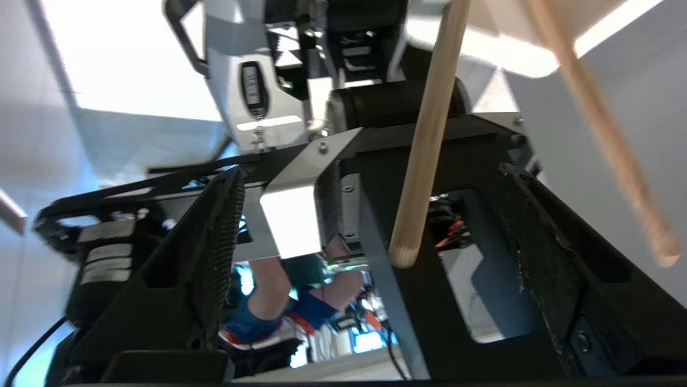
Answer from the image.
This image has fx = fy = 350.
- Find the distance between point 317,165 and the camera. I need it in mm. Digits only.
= 355
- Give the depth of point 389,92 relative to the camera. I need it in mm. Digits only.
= 424
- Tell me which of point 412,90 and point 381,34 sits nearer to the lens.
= point 412,90
